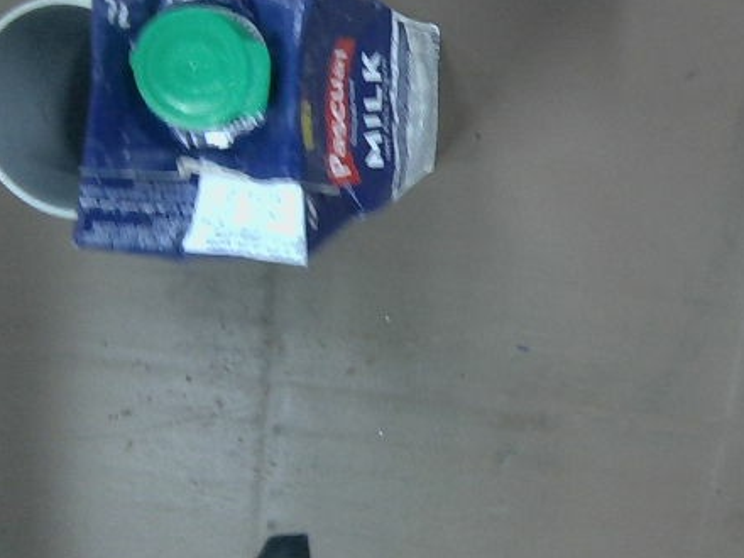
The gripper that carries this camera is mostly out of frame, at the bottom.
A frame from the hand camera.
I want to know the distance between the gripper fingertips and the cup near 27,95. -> 11.2 in.
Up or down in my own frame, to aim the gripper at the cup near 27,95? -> Up.
